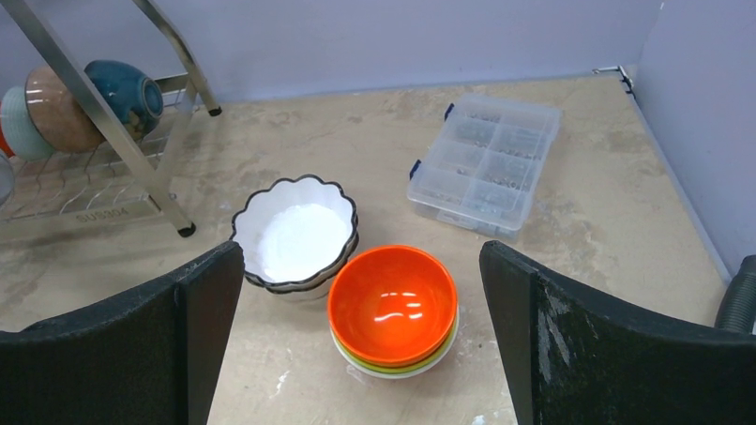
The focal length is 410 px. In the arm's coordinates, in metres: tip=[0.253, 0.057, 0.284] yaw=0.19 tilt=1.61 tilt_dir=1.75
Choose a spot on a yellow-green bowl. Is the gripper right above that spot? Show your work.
Yellow-green bowl: at (395, 371)
Spot straight below the gripper: below the picture
Gap right in the picture ≈ -0.010 m
Gap up in the picture ≈ 0.029 m
Picture right, in the arm's axes = (cos(yaw), sin(yaw)) = (cos(0.19), sin(0.19)) = (0.982, 0.189)
Picture up, in the arm's axes = (-sin(yaw), cos(yaw)) = (-0.189, 0.982)
Move = gap right * picture right + gap up * picture up = -0.010 * (0.982, 0.189) + 0.029 * (-0.189, 0.982) = (-0.015, 0.027) m
New position = tip + move = (0.253, 0.057) + (-0.015, 0.027) = (0.238, 0.084) m
Length of the move = sqrt((-0.015)^2 + 0.027^2) = 0.031 m
Lined up (within 0.02 m)? 0.031 >= 0.02, so no
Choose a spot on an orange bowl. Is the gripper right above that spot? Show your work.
Orange bowl: at (392, 298)
Spot straight below the gripper: below the picture
Gap right in the picture ≈ -0.010 m
Gap up in the picture ≈ 0.102 m
Picture right, in the arm's axes = (cos(yaw), sin(yaw)) = (cos(0.19), sin(0.19)) = (0.982, 0.189)
Picture up, in the arm's axes = (-sin(yaw), cos(yaw)) = (-0.189, 0.982)
Move = gap right * picture right + gap up * picture up = -0.010 * (0.982, 0.189) + 0.102 * (-0.189, 0.982) = (-0.029, 0.098) m
New position = tip + move = (0.253, 0.057) + (-0.029, 0.098) = (0.224, 0.155) m
Length of the move = sqrt((-0.029)^2 + 0.098^2) = 0.102 m
Lined up (within 0.02 m)? 0.102 >= 0.02, so no
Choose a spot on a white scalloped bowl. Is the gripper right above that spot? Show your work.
White scalloped bowl: at (295, 223)
Spot straight below the gripper: below the picture
Gap right in the picture ≈ -0.122 m
Gap up in the picture ≈ 0.217 m
Picture right, in the arm's axes = (cos(yaw), sin(yaw)) = (cos(0.19), sin(0.19)) = (0.982, 0.189)
Picture up, in the arm's axes = (-sin(yaw), cos(yaw)) = (-0.189, 0.982)
Move = gap right * picture right + gap up * picture up = -0.122 * (0.982, 0.189) + 0.217 * (-0.189, 0.982) = (-0.161, 0.190) m
New position = tip + move = (0.253, 0.057) + (-0.161, 0.190) = (0.092, 0.247) m
Length of the move = sqrt((-0.161)^2 + 0.190^2) = 0.249 m
Lined up (within 0.02 m)? 0.249 >= 0.02, so no
